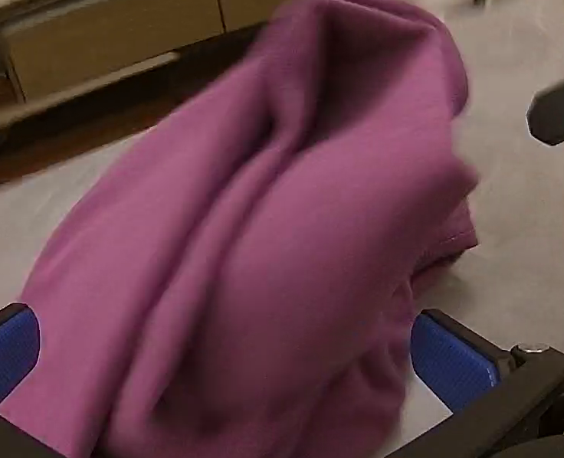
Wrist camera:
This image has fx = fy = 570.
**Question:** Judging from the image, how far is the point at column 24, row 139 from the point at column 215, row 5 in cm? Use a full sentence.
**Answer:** In the real scene, the point at column 24, row 139 and the point at column 215, row 5 are separated by 64.5 centimetres, point to point.

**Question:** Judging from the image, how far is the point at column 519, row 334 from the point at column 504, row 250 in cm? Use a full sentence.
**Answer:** In the real scene, the point at column 519, row 334 and the point at column 504, row 250 are separated by 6.0 centimetres, point to point.

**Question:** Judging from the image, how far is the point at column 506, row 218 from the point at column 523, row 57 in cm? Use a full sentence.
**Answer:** In the real scene, the point at column 506, row 218 and the point at column 523, row 57 are separated by 24.9 centimetres, point to point.

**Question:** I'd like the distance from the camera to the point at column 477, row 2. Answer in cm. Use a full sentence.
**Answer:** Relative to the camera, the point at column 477, row 2 sits at a depth of 181.4 centimetres.

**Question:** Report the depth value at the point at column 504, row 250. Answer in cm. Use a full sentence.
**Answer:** The camera is separated from the point at column 504, row 250 by 29.8 centimetres.

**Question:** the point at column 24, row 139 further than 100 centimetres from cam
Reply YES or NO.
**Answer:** YES

